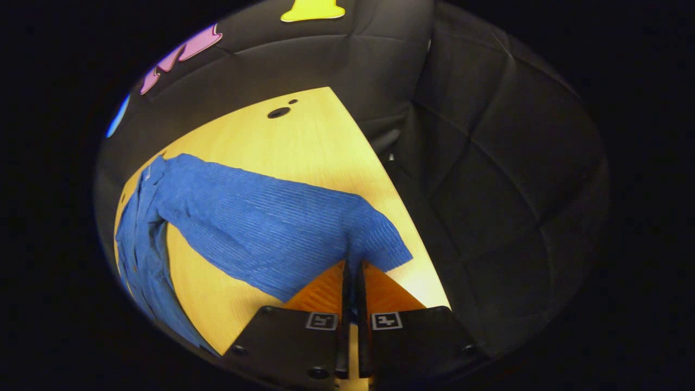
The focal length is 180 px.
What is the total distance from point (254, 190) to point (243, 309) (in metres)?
0.16

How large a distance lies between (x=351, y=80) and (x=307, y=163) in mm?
392

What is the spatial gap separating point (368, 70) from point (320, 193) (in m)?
0.47

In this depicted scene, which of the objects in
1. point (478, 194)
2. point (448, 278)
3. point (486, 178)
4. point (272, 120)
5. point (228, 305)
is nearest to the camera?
point (228, 305)

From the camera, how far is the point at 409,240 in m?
0.16

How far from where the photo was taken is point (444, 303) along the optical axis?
123 millimetres

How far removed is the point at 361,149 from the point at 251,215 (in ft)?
0.59

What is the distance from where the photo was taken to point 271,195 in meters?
0.19

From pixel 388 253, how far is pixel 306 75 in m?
0.52

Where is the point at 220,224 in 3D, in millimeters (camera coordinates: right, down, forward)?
(-154, 32, 164)

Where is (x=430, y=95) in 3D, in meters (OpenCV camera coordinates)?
(0.263, -0.383, 0.415)

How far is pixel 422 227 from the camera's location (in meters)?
0.63

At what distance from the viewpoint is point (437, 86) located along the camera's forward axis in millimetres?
370

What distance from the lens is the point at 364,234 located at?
0.16 m

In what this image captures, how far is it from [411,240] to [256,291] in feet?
0.55

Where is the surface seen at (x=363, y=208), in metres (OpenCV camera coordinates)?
(0.015, 0.009, 0.174)

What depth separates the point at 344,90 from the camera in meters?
0.43

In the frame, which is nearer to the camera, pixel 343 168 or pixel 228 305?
pixel 228 305

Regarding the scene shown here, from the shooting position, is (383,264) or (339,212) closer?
(383,264)

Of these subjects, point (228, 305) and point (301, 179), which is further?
point (301, 179)

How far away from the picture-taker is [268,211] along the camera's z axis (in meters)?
0.18

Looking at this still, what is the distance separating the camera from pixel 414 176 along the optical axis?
69.6 centimetres

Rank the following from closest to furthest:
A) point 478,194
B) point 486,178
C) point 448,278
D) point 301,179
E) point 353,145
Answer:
point 301,179 → point 353,145 → point 486,178 → point 478,194 → point 448,278
